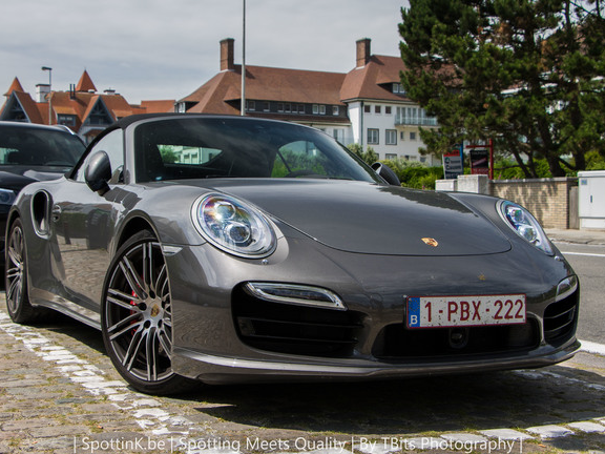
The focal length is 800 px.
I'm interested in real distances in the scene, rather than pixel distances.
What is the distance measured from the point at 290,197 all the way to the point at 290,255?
2.08ft

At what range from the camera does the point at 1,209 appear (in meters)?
7.31

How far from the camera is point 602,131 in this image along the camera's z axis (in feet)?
77.6

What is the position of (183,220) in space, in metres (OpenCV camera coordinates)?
(-0.51, -0.03, 3.39)

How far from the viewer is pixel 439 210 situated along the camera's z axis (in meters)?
3.90

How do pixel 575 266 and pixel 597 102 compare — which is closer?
pixel 575 266

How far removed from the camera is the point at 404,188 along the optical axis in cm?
439

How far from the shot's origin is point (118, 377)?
3909mm

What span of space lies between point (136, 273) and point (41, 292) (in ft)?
5.81

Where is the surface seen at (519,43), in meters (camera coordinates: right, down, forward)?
(7.52, -6.35, 27.63)

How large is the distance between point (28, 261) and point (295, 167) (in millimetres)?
2090

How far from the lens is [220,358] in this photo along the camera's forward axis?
307 centimetres

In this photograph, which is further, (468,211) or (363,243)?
(468,211)

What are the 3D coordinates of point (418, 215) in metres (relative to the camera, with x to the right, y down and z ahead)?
(0.54, -0.05, 3.72)

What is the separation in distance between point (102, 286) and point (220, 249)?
1.11m

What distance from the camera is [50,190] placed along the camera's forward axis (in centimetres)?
526

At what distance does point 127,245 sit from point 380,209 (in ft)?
3.92

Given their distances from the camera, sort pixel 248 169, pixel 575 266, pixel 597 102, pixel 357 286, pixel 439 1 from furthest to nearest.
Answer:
pixel 439 1, pixel 597 102, pixel 575 266, pixel 248 169, pixel 357 286

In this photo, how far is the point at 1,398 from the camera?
353 centimetres

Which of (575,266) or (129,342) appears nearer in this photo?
(129,342)

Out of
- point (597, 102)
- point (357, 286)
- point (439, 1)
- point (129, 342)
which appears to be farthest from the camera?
point (439, 1)

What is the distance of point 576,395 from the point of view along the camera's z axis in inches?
147

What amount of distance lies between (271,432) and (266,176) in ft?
5.62
